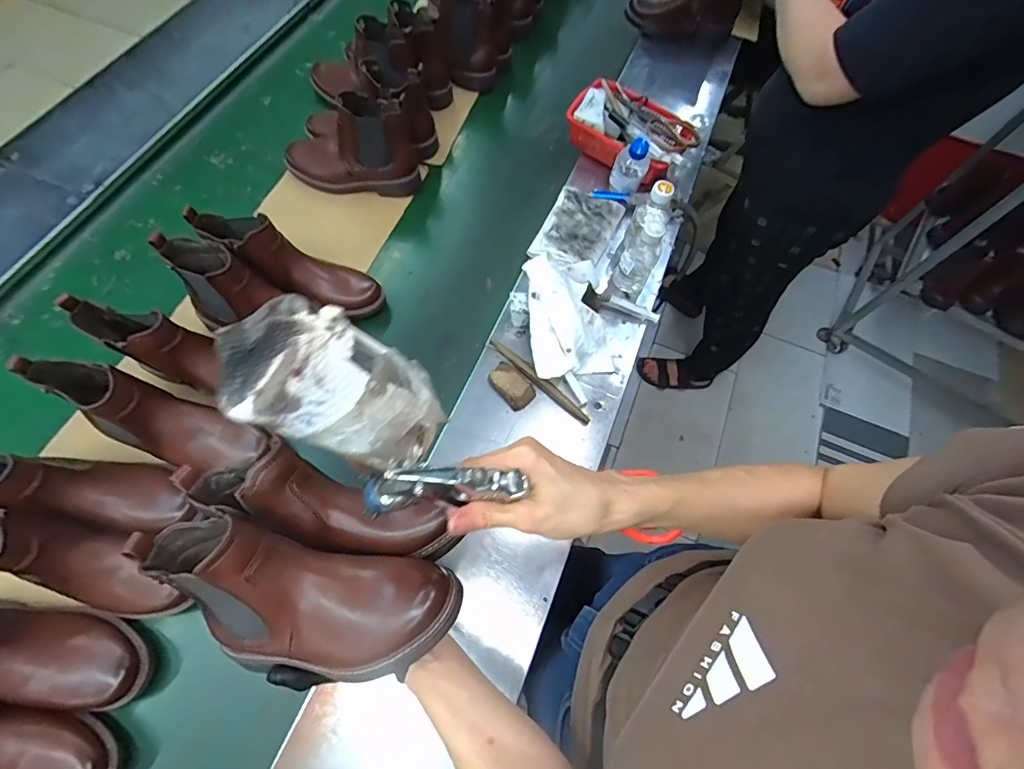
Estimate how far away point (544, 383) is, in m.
0.694
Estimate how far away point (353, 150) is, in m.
0.782
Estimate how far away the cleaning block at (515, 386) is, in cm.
69.7
